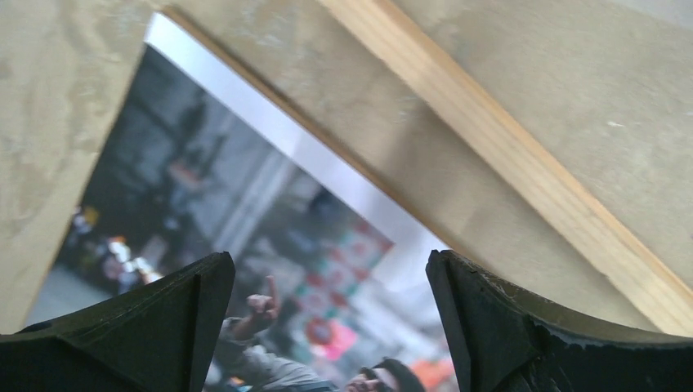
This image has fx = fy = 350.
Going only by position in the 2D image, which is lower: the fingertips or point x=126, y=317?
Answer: In the 2D image, point x=126, y=317 appears lower than the fingertips.
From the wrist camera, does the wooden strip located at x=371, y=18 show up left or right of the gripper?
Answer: Right, no doubt.
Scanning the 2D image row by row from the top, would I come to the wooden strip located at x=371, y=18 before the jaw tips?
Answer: Yes.
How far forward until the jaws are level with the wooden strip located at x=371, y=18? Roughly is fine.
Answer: Around 0.08 m to go.
